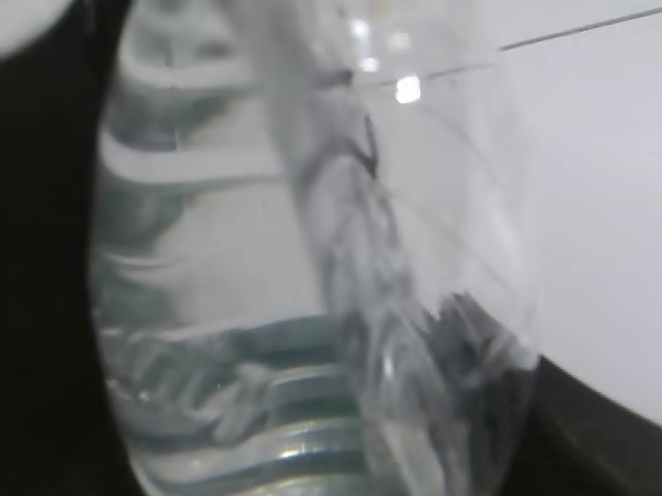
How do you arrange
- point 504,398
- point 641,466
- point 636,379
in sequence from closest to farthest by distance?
point 641,466, point 504,398, point 636,379

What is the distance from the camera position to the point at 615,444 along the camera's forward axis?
0.209 feet

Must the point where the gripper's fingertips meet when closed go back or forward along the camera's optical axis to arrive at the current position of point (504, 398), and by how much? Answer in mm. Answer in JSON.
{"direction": "back", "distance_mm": 36}

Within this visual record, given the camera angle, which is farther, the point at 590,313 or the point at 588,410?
the point at 590,313

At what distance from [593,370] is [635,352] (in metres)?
0.030

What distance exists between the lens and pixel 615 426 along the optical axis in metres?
0.068

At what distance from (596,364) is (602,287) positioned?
0.168 feet

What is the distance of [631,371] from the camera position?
0.332 m

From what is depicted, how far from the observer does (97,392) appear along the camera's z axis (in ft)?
0.266

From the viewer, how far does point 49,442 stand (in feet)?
0.213

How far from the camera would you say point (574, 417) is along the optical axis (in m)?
0.071

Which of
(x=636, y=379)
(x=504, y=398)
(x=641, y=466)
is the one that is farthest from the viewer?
(x=636, y=379)

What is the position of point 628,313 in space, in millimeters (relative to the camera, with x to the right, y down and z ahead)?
(196, 56, 340)

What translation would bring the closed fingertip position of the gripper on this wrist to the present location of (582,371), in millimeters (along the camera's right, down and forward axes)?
(165, 68, 215)

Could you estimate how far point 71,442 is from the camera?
0.065m

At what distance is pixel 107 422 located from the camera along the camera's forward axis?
7.0 centimetres

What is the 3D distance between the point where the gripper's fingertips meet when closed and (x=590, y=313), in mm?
283

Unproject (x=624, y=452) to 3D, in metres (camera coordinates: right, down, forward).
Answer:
(0.035, 0.027, 0.061)

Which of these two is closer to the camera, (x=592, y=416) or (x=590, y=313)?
(x=592, y=416)

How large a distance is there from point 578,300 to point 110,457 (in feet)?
1.123

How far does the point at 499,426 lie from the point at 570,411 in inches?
0.72

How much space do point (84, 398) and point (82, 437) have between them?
14 mm

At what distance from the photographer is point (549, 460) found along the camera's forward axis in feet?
0.226

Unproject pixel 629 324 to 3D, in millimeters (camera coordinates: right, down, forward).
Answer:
(196, 63, 339)

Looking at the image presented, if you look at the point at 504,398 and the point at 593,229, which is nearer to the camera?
the point at 504,398

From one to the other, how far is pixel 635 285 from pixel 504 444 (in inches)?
12.29
